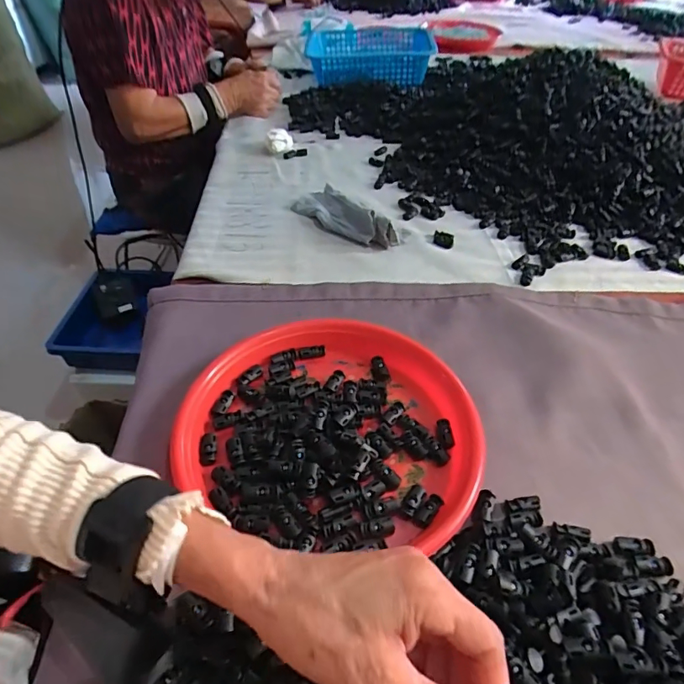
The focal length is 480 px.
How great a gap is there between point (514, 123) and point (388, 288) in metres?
0.434

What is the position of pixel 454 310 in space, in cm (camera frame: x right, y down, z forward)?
(12.9, -3.6, 54.9)

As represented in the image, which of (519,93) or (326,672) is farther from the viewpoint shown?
(519,93)

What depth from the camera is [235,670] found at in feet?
0.956

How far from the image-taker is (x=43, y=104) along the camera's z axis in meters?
2.016

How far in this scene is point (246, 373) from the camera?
46.9 centimetres

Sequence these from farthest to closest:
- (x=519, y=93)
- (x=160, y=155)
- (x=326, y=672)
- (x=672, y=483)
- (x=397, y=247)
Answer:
(x=160, y=155), (x=519, y=93), (x=397, y=247), (x=672, y=483), (x=326, y=672)

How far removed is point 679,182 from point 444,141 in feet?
1.196

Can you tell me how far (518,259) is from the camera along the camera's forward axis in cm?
63.8

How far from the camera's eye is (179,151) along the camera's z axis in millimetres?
996

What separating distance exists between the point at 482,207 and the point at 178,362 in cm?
49.6

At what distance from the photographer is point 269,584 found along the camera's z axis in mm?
216

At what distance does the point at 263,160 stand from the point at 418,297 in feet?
1.442

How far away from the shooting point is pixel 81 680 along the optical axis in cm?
29.4

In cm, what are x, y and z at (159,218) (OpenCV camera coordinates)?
(-44.1, -29.9, 114.7)

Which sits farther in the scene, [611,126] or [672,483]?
[611,126]

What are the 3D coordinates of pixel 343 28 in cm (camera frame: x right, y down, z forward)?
(0.3, -81.1, 122.8)

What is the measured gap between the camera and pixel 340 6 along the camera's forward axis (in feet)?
6.080

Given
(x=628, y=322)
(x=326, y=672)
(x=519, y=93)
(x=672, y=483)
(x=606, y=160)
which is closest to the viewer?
(x=326, y=672)

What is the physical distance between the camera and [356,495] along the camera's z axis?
0.373m

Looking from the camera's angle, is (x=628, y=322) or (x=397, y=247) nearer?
(x=628, y=322)

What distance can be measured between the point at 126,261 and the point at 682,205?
102.7 cm

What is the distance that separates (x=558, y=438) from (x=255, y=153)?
2.296ft
